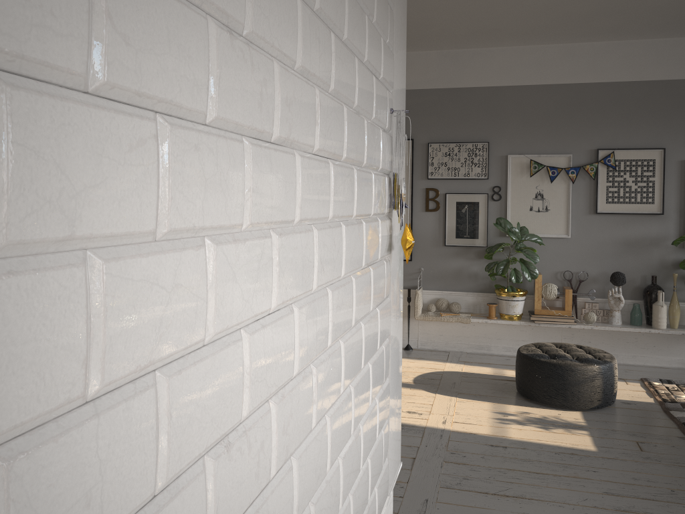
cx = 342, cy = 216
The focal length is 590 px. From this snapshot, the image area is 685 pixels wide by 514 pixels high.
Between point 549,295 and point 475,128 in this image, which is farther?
point 475,128

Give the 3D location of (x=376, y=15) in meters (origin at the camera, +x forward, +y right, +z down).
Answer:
(1.47, 0.08, -0.50)

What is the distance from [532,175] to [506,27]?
4.65 ft

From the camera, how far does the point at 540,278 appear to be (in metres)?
5.46

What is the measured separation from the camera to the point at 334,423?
1147 millimetres

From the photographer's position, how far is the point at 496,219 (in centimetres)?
543

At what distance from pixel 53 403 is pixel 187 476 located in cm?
24

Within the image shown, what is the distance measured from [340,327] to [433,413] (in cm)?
324

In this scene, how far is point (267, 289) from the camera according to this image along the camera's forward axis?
0.80 metres

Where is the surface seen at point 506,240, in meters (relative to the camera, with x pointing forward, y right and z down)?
(5.79, 1.60, 0.24)

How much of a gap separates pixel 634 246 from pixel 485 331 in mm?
1591

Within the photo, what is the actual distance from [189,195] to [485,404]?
4192 mm

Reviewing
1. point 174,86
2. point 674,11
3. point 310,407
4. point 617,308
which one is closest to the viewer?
point 174,86

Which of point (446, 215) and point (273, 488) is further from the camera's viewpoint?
point (446, 215)

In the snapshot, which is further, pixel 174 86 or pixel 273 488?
pixel 273 488

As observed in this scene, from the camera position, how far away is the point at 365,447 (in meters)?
1.43

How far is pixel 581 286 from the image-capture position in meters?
5.62

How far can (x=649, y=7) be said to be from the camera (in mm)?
4561

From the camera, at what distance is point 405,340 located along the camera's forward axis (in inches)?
238

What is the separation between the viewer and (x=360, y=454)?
1372mm

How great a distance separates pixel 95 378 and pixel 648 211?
19.1 ft

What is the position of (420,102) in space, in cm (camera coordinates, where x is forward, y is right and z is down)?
(597, 79, -115)

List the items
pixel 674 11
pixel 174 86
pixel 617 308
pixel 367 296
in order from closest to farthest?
pixel 174 86 < pixel 367 296 < pixel 674 11 < pixel 617 308
